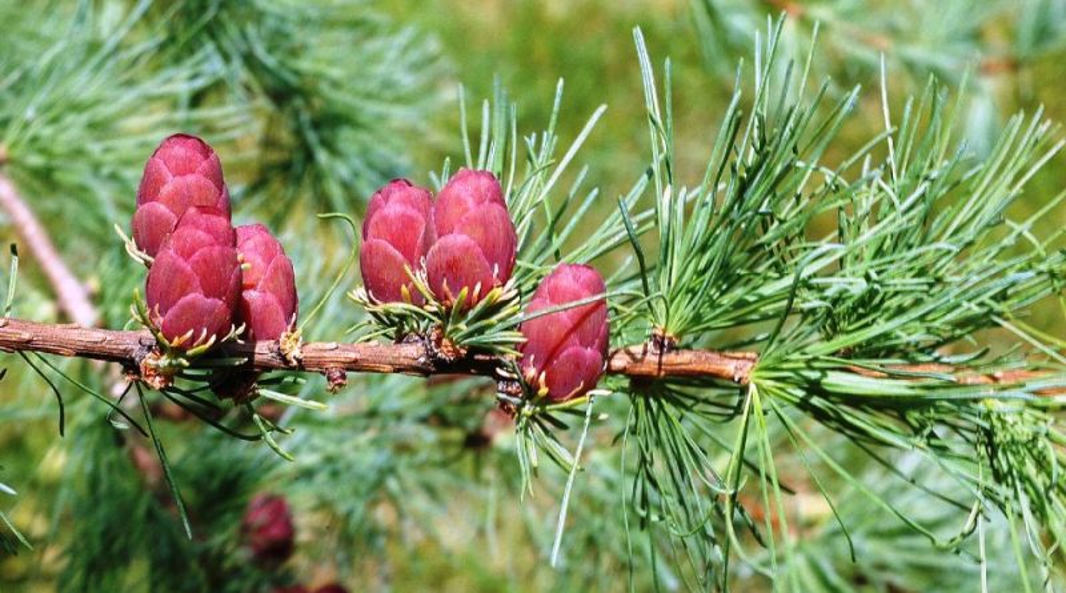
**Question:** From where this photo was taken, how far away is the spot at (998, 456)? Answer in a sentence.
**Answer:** The spot at (998, 456) has a depth from the camera of 19.9 centimetres.

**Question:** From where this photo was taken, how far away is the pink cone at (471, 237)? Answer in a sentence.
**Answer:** The pink cone at (471, 237) has a depth from the camera of 18.5 centimetres.

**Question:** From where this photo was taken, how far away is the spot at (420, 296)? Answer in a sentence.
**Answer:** The spot at (420, 296) has a depth from the camera of 19.2 centimetres.

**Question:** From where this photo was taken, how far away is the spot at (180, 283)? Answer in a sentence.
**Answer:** The spot at (180, 283) has a depth from the camera of 17.5 centimetres.

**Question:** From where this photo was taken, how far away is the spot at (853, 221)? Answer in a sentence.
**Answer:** The spot at (853, 221) has a depth from the camera of 20.5 centimetres.

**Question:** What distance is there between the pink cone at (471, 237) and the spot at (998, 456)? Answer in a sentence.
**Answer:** The actual distance between the pink cone at (471, 237) and the spot at (998, 456) is close to 6.7 centimetres.

